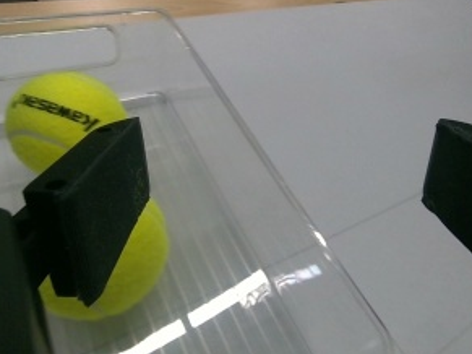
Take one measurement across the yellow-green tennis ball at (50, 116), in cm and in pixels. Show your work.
True size ≈ 6.1 cm
Edge pixels: (10, 142), (101, 83)
Apparent size = √((101 − 10)² + (142 − 83)²) = 108 px
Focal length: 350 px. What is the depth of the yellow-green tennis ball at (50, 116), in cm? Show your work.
Distance = focal length × true size / apparent size = 350 × 6.1 / 108 = 19.8 cm
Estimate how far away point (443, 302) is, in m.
0.231
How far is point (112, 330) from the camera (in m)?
0.181
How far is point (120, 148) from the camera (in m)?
0.086
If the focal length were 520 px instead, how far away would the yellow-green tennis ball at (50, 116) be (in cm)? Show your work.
Distance = focal length × true size / apparent size = 520 × 6.1 / 108 = 29.4 cm
